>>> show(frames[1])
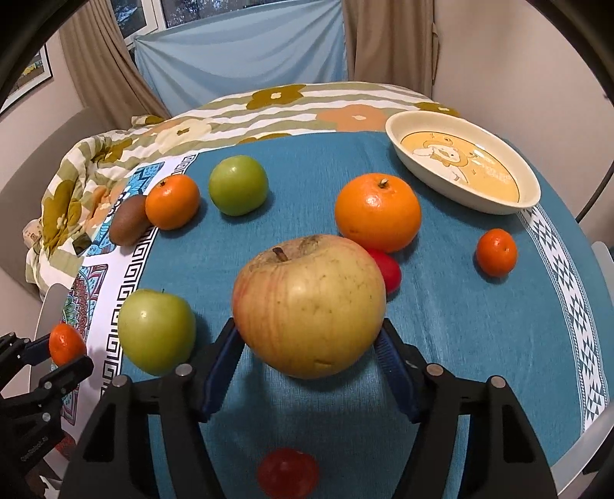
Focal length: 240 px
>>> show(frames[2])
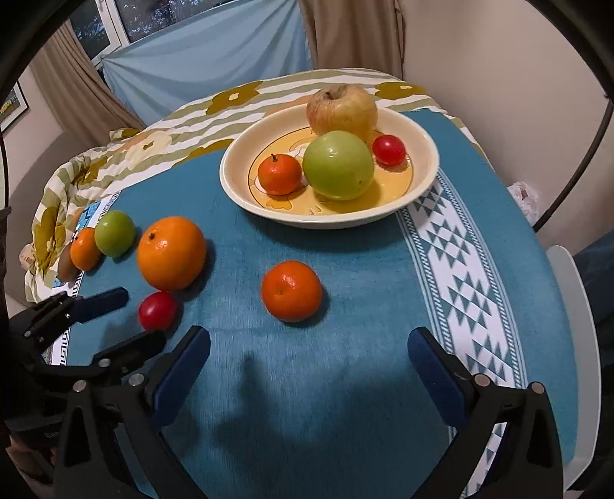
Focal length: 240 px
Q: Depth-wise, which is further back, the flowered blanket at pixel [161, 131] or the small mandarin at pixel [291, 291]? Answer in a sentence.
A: Of the two, the flowered blanket at pixel [161, 131] and the small mandarin at pixel [291, 291], the farther is the flowered blanket.
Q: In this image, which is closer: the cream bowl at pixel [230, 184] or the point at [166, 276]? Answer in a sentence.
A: Out of the cream bowl at pixel [230, 184] and the point at [166, 276], closest to the camera is the point at [166, 276].
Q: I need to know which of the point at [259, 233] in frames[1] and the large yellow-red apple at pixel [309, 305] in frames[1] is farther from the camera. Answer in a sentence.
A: Checking the point at [259, 233] in frames[1] against the large yellow-red apple at pixel [309, 305] in frames[1], the farther from the camera turns out to be the point at [259, 233] in frames[1].
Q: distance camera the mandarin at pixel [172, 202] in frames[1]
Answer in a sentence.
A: The depth at the mandarin at pixel [172, 202] in frames[1] is 7.0 inches.
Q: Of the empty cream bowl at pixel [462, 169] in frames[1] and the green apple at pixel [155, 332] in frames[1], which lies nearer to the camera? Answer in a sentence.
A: Between the empty cream bowl at pixel [462, 169] in frames[1] and the green apple at pixel [155, 332] in frames[1], the one more in the foreground is the green apple.
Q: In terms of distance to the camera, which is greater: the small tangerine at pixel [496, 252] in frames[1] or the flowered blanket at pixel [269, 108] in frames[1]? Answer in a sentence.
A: Between the small tangerine at pixel [496, 252] in frames[1] and the flowered blanket at pixel [269, 108] in frames[1], the greater distance from the camera belongs to the flowered blanket.
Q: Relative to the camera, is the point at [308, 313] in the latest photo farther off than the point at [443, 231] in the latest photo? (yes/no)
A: No
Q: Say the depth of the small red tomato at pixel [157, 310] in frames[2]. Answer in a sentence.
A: The camera sees the small red tomato at pixel [157, 310] in frames[2] at a depth of 5.6 inches.
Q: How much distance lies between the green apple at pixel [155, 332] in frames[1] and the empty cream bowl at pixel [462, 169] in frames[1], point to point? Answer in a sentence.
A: The distance of the green apple at pixel [155, 332] in frames[1] from the empty cream bowl at pixel [462, 169] in frames[1] is about 12.6 inches.
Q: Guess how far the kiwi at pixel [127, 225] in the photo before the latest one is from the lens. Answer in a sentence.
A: The camera's distance to the kiwi at pixel [127, 225] in the photo before the latest one comes out to 7.2 inches.
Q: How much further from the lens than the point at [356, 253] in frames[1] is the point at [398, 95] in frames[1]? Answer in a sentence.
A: From the viewpoint, the point at [398, 95] in frames[1] is farther than the point at [356, 253] in frames[1] by approximately 28.9 inches.
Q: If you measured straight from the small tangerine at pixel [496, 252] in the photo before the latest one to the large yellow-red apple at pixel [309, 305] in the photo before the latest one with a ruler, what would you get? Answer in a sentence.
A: distance from the small tangerine at pixel [496, 252] in the photo before the latest one to the large yellow-red apple at pixel [309, 305] in the photo before the latest one is roughly 5.6 inches
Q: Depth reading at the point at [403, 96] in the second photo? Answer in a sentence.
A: From the lens, the point at [403, 96] in the second photo is about 25.0 inches away.
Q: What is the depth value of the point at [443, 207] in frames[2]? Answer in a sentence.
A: The point at [443, 207] in frames[2] appears at a camera distance of 7.0 inches.
